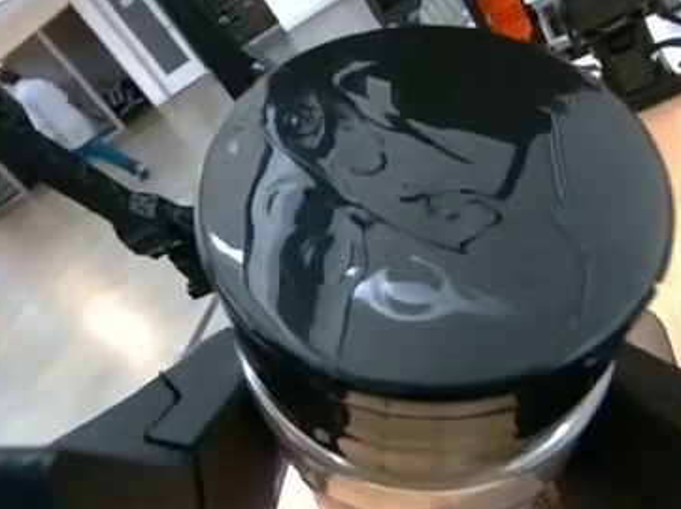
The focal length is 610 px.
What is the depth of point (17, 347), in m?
4.090
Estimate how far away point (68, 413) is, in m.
2.894
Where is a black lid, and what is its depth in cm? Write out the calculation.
Location: (434, 198)
Edge pixels: (199, 213), (670, 213)
Span in pixels = 670 - 199 = 471 px
Actual span ≈ 4.3 cm
Distance from the camera = focal length × actual span / span in pixels = 610 × 4.3 / 471 = 5.6 cm
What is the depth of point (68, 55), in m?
5.432
